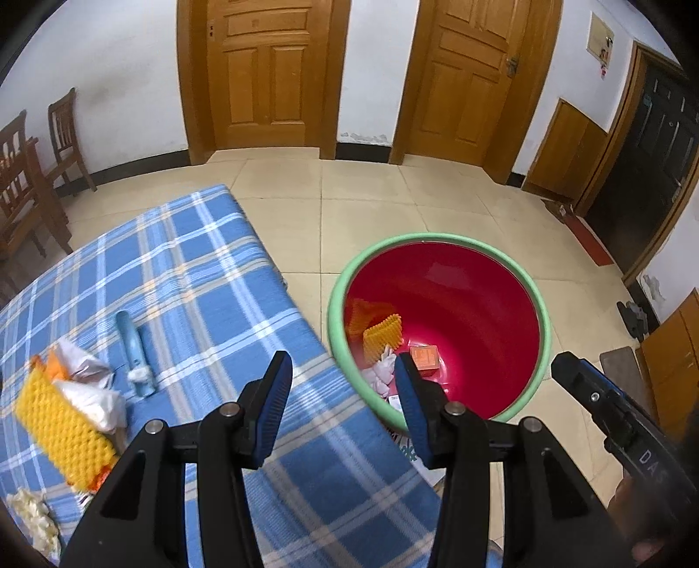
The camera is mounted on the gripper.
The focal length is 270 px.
- Guess how far the red basin at (534,332) is from the lens.
A) 249 mm
B) 93 mm
C) 152 mm
- A
- Figure out whether the desk at (209,271) or the light blue tube at (133,352) is nearer the camera.
A) the desk
B) the light blue tube
- B
- What is the direct line distance between the desk at (209,271) and the light blue tube at (133,352)?
A) 106 mm
B) 58 mm
C) 192 mm
D) 32 mm
- A
- Where along the depth axis is the orange box at (426,356), counting from the camera?
A) 746 mm
B) 254 mm
C) 435 mm
- C
- How far is the spot at pixel (282,185) from where the picture was taken?
A) 1334 mm
B) 2277 mm
- A
- Is the spot at pixel (451,84) nearer the camera than the spot at pixel (370,363), or is it the reverse?
A) the spot at pixel (370,363)
B) the spot at pixel (451,84)
- A
- Which of the spot at pixel (506,403) or the spot at pixel (166,154) is the shorter distance from the camera?
A) the spot at pixel (166,154)
B) the spot at pixel (506,403)
- B
